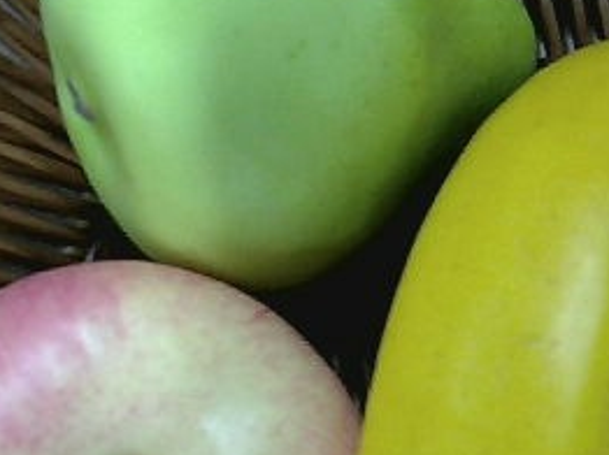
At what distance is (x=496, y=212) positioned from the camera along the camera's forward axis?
5.72 inches

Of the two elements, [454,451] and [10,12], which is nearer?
[454,451]

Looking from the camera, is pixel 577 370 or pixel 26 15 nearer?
pixel 577 370

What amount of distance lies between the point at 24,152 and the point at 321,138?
0.076 m

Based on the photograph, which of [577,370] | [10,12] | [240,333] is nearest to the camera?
[577,370]

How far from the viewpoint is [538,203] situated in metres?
0.144

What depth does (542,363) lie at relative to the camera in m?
0.134

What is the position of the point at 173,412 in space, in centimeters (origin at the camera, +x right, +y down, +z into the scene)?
(-1.8, 2.5, 14.7)

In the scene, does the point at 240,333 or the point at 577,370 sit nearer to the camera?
the point at 577,370

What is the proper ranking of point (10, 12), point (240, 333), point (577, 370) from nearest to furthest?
point (577, 370) → point (240, 333) → point (10, 12)

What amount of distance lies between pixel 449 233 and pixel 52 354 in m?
0.057

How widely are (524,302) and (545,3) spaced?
0.345 feet

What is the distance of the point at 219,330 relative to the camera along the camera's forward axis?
0.154 meters

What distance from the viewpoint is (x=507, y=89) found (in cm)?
18.9

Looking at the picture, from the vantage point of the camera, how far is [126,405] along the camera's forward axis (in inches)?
5.75

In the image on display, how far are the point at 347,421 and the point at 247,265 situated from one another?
0.029 metres

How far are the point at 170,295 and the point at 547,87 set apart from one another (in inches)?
2.51

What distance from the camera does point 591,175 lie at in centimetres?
14.5

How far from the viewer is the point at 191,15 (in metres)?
0.152

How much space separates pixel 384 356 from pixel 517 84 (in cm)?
6.6

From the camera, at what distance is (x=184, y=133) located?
15.5 centimetres

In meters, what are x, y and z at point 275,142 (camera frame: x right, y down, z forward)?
(-0.004, -0.012, 0.154)

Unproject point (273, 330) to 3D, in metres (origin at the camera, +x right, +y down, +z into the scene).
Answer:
(-0.005, 0.015, 0.160)
